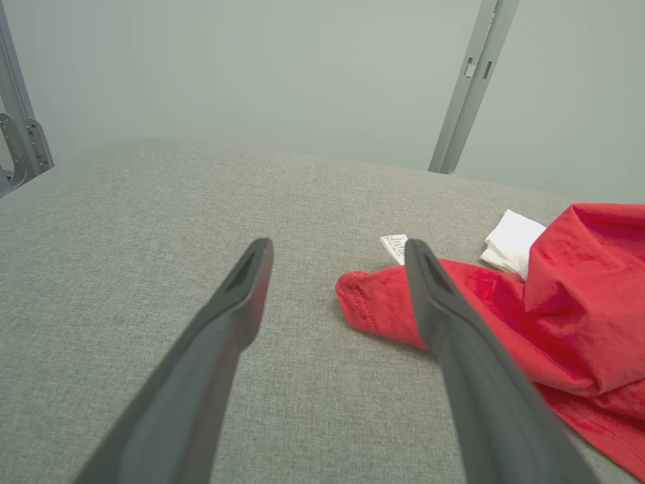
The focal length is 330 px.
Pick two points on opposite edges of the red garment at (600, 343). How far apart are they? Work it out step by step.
Real size ≈ 16.6 cm
Opposite edges: (600, 204), (600, 450)
Size in the image = 450 − 204 = 246 px
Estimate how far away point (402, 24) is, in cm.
64.8
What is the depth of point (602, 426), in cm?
19.2
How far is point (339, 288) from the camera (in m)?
0.224
